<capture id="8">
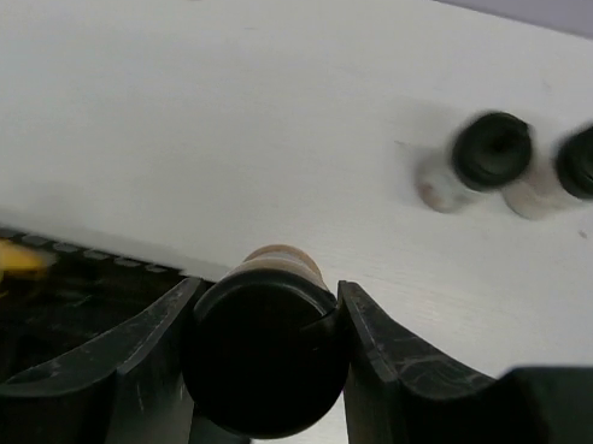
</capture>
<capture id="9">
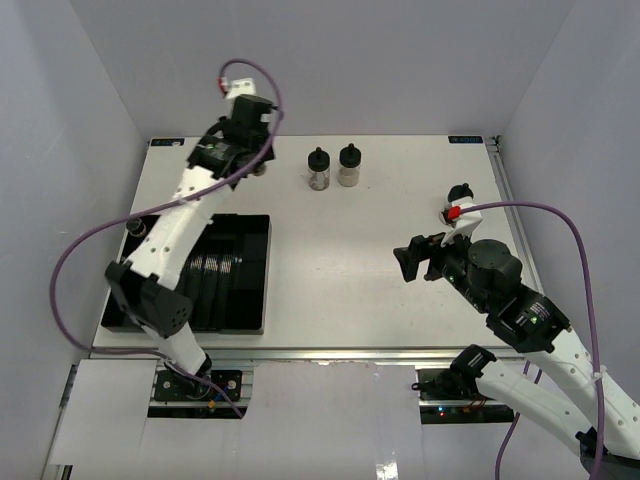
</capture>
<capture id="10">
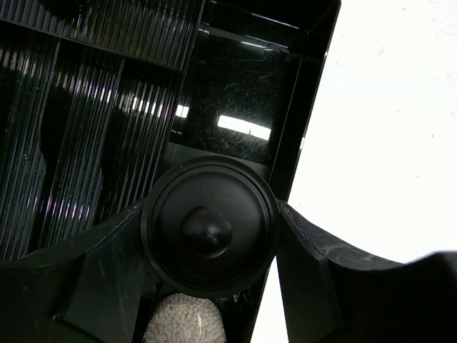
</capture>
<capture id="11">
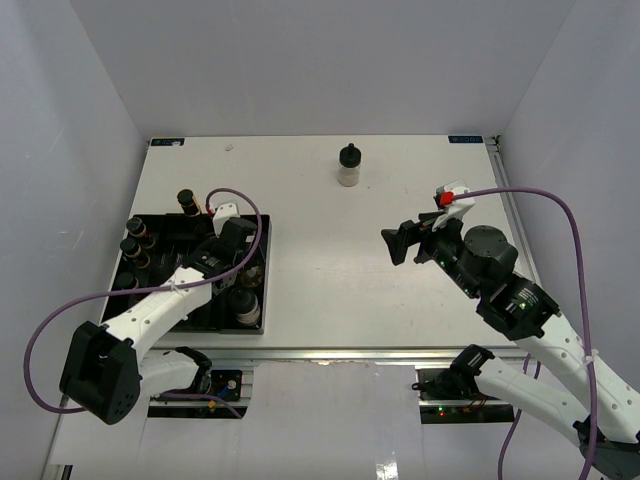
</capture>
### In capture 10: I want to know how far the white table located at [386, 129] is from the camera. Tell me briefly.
25 centimeters from the camera.

